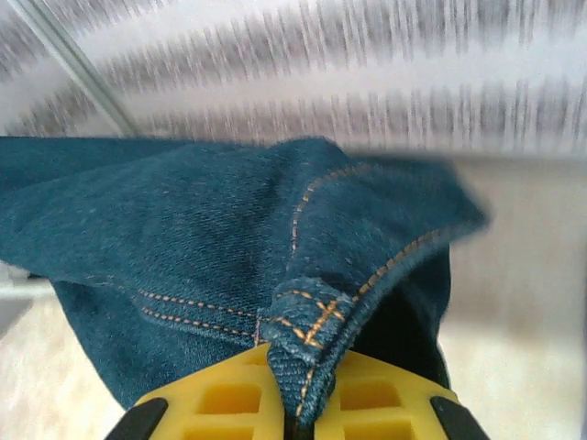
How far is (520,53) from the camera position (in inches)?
14.66

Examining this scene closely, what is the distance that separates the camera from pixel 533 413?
28.9 centimetres

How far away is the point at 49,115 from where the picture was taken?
0.72 metres

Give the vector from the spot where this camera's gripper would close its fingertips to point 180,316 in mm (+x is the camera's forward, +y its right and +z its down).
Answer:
(21, -37, -6)

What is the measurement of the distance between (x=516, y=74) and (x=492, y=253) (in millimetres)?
197

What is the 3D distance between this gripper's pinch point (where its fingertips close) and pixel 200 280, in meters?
0.04

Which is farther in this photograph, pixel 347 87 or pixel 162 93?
pixel 162 93

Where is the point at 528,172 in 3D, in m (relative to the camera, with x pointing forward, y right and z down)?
(0.445, 0.292, -0.064)

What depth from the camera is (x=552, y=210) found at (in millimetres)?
399

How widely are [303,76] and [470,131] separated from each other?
0.24 m

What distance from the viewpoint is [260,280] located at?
115 millimetres

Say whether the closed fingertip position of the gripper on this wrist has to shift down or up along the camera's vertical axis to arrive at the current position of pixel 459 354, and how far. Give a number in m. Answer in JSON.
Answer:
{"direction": "down", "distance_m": 0.088}

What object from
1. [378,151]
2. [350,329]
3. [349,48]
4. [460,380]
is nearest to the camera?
[350,329]

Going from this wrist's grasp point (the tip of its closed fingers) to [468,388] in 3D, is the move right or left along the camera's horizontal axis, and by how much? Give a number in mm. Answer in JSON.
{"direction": "right", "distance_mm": 154}

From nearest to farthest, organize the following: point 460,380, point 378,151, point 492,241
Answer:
point 460,380, point 492,241, point 378,151

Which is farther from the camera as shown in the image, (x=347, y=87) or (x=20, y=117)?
(x=20, y=117)

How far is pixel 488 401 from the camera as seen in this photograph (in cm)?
30.5

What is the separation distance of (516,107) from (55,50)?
2.680 ft

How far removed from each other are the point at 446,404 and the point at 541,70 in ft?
1.43

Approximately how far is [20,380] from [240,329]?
0.63 m

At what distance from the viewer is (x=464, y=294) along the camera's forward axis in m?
0.37

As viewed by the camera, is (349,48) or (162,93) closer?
(349,48)

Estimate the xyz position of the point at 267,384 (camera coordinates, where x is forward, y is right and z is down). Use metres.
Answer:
(0.069, -0.005, 0.031)

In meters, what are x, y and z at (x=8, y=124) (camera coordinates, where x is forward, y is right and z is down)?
(0.668, -0.534, -0.187)

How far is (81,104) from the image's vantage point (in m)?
0.77

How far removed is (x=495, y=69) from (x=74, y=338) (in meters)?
0.69

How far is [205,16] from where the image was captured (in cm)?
52.3
